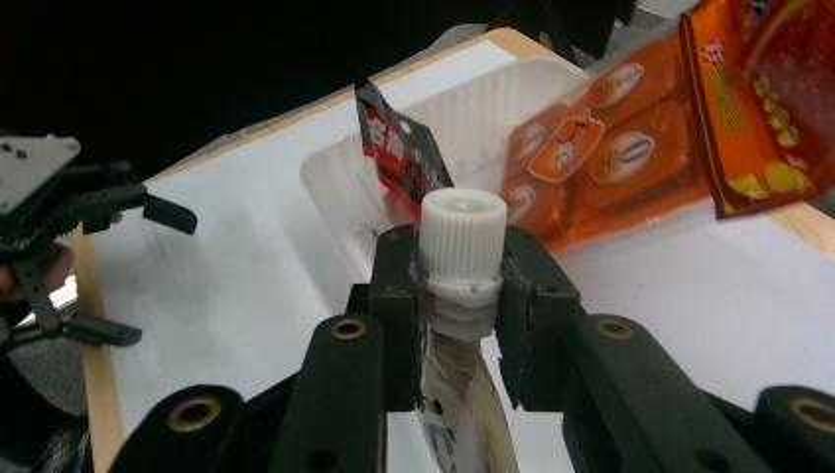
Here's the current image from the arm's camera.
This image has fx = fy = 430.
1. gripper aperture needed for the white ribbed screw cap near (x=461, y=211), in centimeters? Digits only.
1.7
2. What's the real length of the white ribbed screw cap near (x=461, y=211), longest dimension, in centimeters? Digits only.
2.6
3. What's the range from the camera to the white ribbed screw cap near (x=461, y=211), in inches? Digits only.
3.5
